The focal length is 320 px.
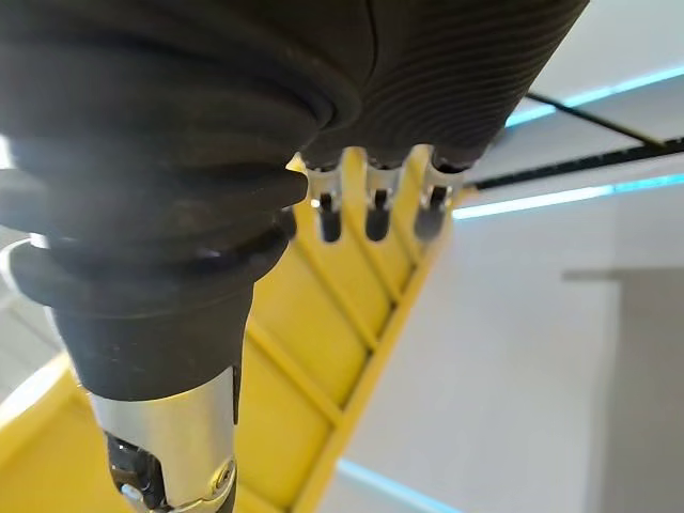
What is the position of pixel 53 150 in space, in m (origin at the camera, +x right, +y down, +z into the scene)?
(-0.041, -0.017, 0.047)

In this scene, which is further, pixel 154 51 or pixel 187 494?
pixel 187 494

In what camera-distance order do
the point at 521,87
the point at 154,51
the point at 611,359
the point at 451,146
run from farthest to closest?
the point at 611,359, the point at 451,146, the point at 521,87, the point at 154,51

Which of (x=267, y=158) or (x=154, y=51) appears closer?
(x=154, y=51)

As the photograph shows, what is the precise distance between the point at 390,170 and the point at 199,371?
102 millimetres

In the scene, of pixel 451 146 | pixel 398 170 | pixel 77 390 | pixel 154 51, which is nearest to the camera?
pixel 154 51

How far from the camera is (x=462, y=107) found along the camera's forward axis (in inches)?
2.72

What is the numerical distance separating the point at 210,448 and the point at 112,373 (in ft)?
0.142

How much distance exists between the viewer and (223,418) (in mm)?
93

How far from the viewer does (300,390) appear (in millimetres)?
603

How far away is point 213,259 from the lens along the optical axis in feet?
0.208

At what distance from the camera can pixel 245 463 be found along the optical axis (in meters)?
0.527

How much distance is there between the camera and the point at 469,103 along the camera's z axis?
0.067 m

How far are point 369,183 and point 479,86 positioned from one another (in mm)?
91

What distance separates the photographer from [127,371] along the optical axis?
6.6 centimetres

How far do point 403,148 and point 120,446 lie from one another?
11.1 centimetres

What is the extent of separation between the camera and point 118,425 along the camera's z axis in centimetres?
7.8

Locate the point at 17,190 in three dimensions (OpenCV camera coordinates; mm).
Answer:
(-47, -11, 47)

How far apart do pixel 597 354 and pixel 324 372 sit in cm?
69.0

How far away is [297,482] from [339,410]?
14.3 cm

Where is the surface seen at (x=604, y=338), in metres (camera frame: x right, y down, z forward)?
(0.680, 0.176, 0.823)

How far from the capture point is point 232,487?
0.111m
